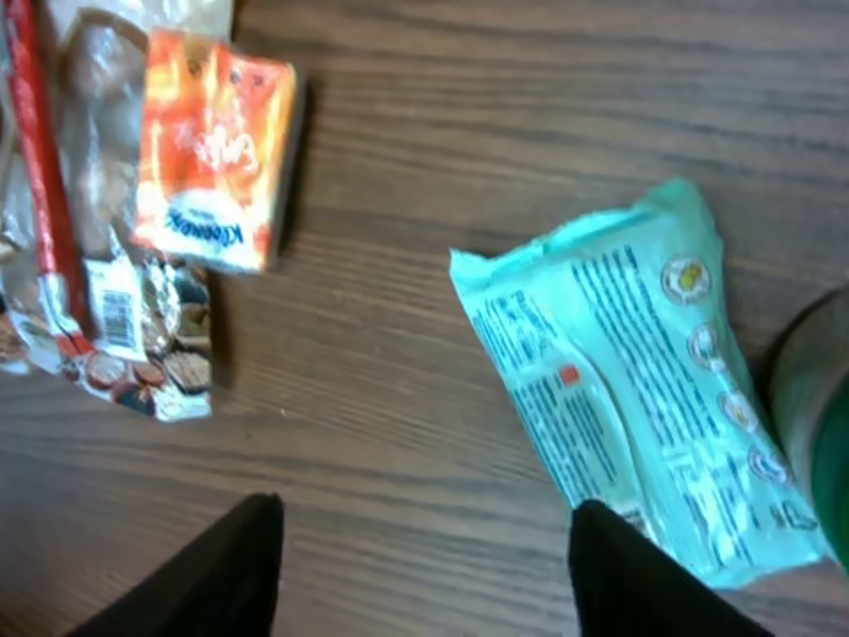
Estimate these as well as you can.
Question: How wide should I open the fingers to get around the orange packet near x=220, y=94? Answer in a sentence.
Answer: To grasp the orange packet near x=220, y=94, the gripper must open about 5.2 centimetres.

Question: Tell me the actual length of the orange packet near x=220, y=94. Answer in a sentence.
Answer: Physically, the orange packet near x=220, y=94 is about 7.6 centimetres in length.

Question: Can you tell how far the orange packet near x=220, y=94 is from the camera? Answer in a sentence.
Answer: Relative to the camera, the orange packet near x=220, y=94 sits at a depth of 20.0 centimetres.

